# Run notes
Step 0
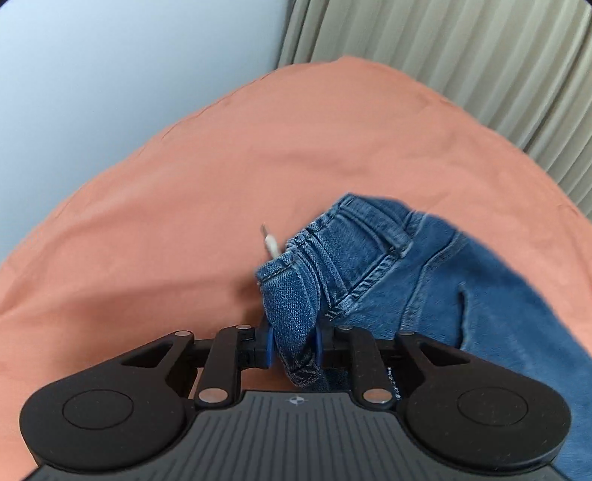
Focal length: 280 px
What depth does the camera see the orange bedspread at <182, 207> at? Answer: Approximately 201 mm
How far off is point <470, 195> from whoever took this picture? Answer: Approximately 327 mm
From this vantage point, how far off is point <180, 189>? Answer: Approximately 211 mm
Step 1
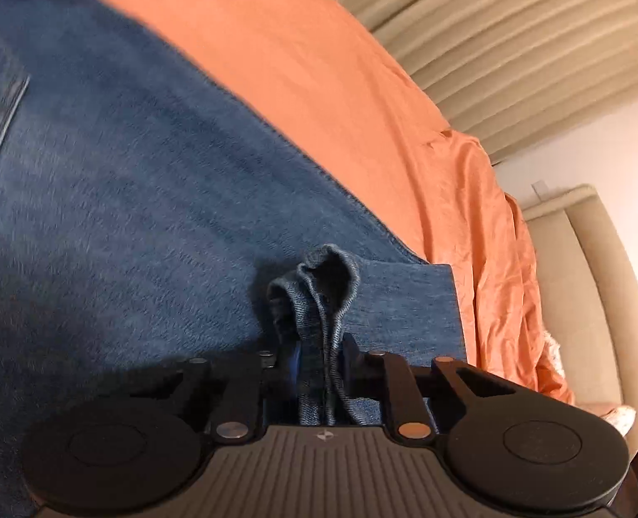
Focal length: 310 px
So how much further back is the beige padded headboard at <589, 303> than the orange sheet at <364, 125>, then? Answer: Approximately 721 mm
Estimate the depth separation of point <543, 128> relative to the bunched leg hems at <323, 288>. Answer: Approximately 1327 mm
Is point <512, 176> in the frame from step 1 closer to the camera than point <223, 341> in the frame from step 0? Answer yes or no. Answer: No
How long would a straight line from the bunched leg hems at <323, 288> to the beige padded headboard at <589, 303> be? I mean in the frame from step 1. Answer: Approximately 1636 mm
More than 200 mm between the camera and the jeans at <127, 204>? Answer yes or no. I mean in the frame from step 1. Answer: No
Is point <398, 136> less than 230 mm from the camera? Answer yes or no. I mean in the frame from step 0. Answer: No
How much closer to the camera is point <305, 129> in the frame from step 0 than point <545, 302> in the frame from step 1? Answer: 910 mm
